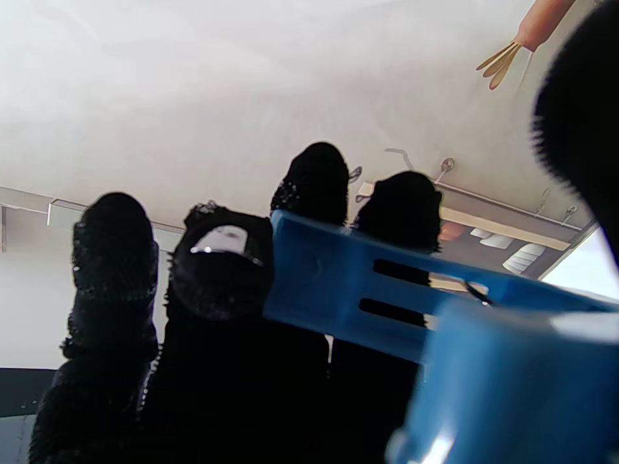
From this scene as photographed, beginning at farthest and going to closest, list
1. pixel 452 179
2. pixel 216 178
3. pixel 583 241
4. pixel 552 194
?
pixel 583 241
pixel 552 194
pixel 452 179
pixel 216 178

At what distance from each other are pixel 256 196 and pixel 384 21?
0.364 meters

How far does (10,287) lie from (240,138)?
574mm

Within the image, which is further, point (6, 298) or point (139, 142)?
point (6, 298)

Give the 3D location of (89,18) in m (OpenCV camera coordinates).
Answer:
(-0.306, -0.299, 0.454)

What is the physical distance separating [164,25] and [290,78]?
0.673ft

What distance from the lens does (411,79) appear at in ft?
2.094

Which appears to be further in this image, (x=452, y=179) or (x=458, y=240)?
(x=458, y=240)

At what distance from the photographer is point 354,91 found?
0.624 m

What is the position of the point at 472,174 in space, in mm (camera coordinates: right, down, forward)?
(348, -125, 807)

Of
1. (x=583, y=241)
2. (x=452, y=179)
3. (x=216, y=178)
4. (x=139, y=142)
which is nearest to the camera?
(x=139, y=142)

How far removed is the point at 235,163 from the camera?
0.641 metres

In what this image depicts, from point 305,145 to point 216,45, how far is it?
0.227m

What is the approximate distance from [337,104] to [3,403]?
2532mm

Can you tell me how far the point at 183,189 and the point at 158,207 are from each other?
6.3cm

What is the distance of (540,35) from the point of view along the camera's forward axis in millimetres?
657

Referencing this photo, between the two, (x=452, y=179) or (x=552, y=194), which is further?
(x=552, y=194)

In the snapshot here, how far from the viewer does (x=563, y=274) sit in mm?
1080

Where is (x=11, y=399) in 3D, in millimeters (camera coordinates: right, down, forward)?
(-1733, 977, 1848)

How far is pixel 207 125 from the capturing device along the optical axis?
58.8cm

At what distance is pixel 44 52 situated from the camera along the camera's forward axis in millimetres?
461

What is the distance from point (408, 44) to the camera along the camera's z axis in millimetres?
600

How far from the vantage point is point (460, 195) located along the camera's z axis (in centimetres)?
83.3
